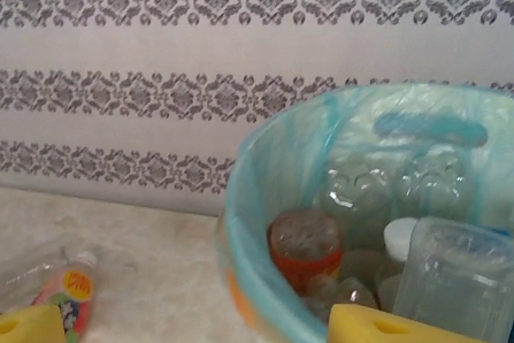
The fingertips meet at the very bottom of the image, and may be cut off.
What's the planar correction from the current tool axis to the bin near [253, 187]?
Shift 4.3 centimeters to the right and 8.8 centimeters down.
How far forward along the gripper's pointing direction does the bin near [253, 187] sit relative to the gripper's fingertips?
21.3 centimeters forward.
